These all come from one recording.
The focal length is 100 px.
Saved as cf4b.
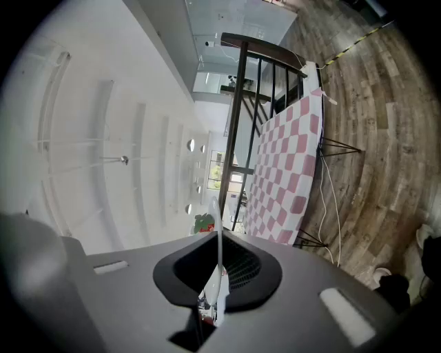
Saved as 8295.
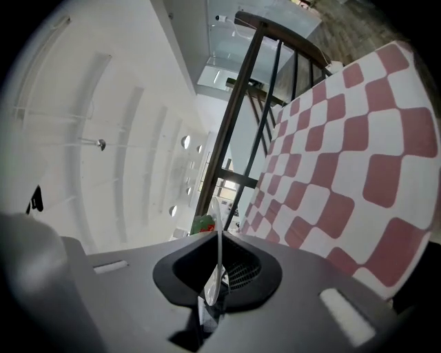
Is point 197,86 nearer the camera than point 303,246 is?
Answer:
No.
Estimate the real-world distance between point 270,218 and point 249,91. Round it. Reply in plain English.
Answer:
They're about 8 feet apart.
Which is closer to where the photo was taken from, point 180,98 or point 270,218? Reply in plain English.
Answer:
Point 270,218.
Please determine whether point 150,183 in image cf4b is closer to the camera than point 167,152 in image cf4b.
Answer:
Yes.
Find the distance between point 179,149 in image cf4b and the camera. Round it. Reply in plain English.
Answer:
About 15 feet.
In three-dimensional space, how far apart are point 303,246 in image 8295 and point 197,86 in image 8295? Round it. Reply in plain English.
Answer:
I get 12 feet.
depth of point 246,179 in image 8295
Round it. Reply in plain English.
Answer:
It's roughly 2 feet from the lens.
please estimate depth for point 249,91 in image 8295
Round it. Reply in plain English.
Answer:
Point 249,91 in image 8295 sits about 6 feet away.
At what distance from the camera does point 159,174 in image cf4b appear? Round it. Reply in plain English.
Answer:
Roughly 13 feet.
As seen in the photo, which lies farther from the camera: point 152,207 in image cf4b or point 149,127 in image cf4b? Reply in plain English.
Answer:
Farther: point 152,207 in image cf4b
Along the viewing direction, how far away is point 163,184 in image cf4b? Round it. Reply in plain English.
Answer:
It's about 14 feet away.
